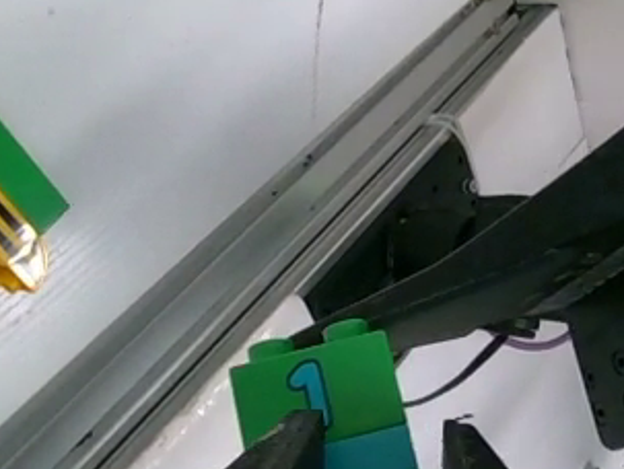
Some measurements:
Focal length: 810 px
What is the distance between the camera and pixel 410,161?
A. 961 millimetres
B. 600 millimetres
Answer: B. 600 millimetres
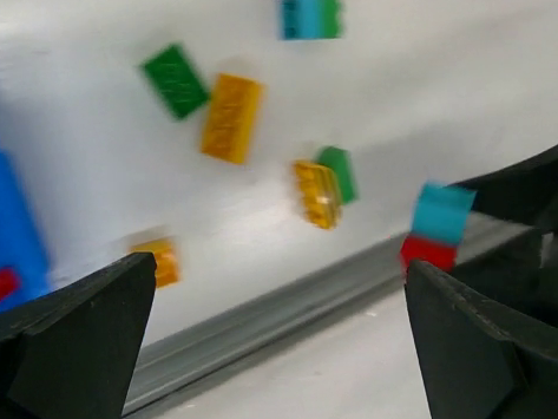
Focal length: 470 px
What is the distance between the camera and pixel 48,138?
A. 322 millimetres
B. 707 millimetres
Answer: A. 322 millimetres
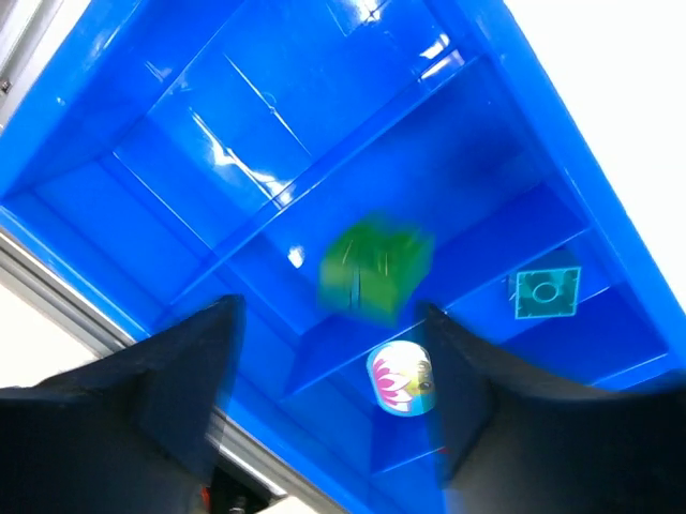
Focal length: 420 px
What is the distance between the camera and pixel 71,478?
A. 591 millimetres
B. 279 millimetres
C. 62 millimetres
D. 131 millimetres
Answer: C. 62 millimetres
